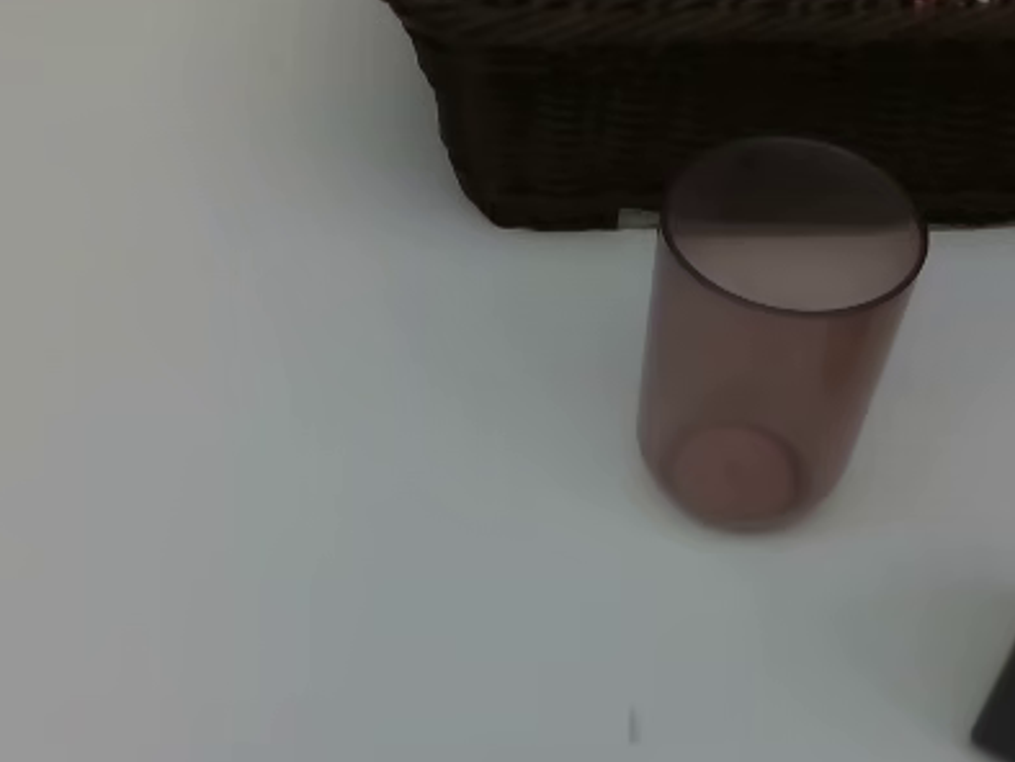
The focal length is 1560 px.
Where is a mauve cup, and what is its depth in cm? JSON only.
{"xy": [776, 330], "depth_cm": 38.3}
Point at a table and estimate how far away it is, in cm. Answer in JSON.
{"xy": [101, 436], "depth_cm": 46.7}
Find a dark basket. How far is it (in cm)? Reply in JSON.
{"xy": [825, 104], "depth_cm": 47.5}
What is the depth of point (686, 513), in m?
0.465
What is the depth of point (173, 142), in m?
0.547
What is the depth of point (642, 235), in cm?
53.4
